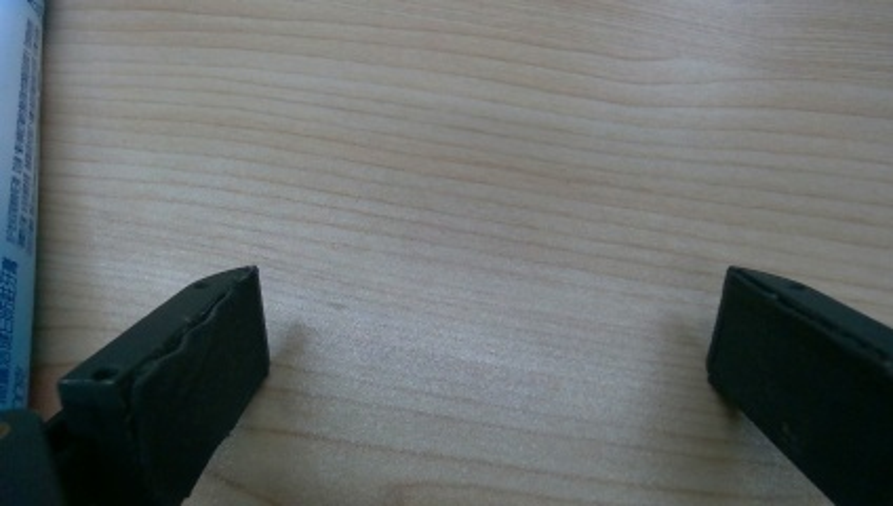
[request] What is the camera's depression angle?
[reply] 64°
